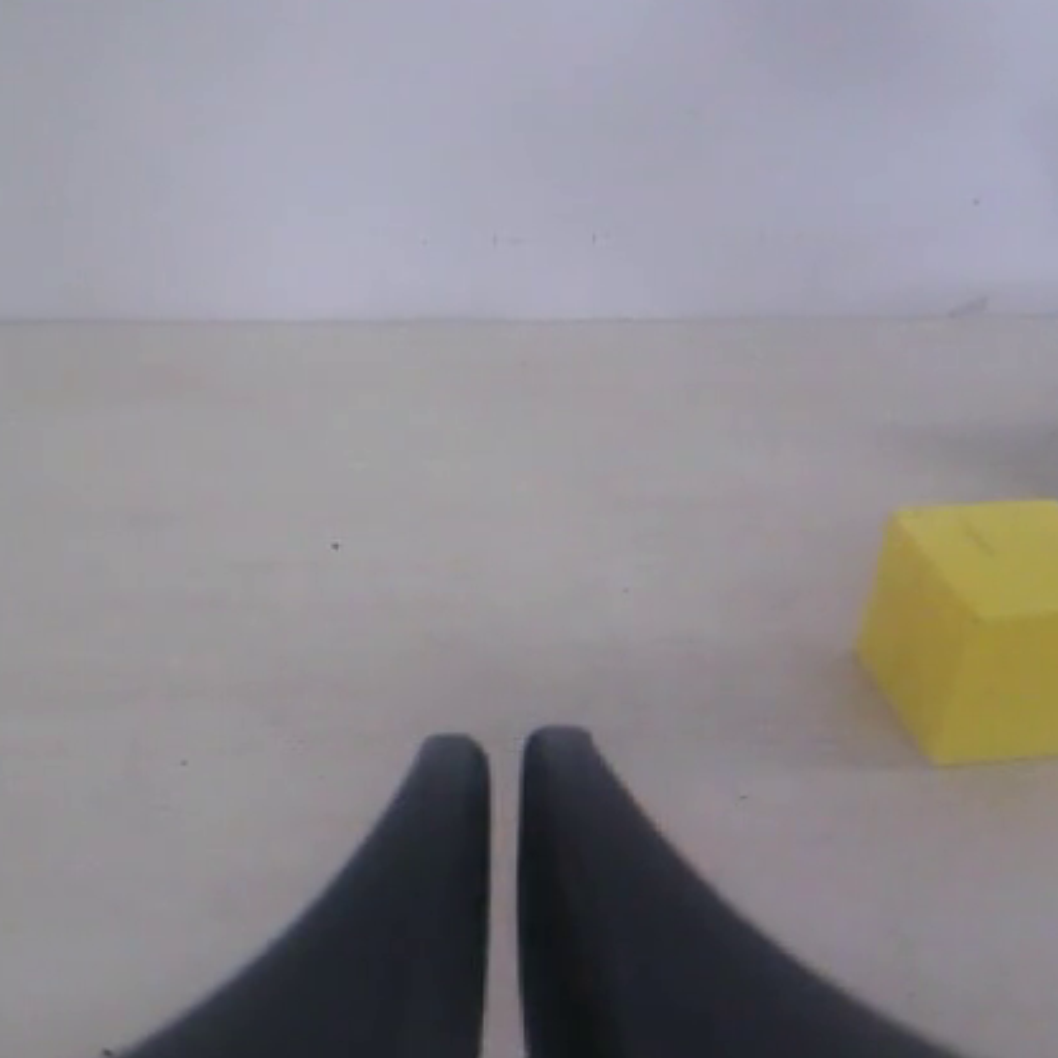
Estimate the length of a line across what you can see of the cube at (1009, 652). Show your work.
Actual span ≈ 8.0 cm
Endpoints: (1001, 505), (1016, 756)
Apparent span = √((1016 - 1001)² + (756 - 505)²) = 251 px
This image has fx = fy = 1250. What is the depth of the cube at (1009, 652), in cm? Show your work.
Depth = focal length × actual span / apparent span = 1250 × 8.0 / 251 = 39.8 cm
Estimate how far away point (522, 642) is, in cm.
43.8
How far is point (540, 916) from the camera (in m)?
0.097
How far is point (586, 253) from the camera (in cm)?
66.5
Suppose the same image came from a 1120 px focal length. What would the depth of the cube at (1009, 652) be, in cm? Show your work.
Depth = focal length × actual span / apparent span = 1120 × 8.0 / 251 = 35.7 cm
